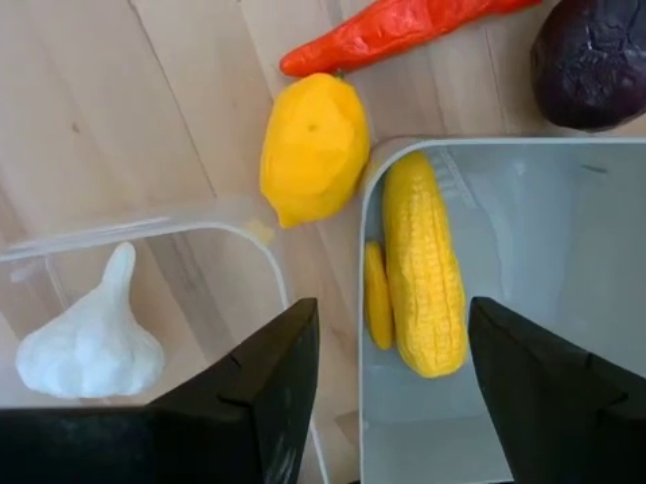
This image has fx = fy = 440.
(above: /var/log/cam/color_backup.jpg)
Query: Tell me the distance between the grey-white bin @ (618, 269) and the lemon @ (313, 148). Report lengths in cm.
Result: about 15.6 cm
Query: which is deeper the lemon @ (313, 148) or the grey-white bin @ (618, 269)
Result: the grey-white bin
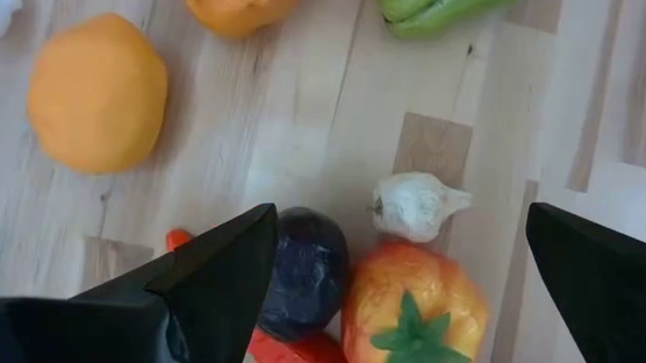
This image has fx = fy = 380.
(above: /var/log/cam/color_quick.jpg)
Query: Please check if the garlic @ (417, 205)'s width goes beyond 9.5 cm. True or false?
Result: false
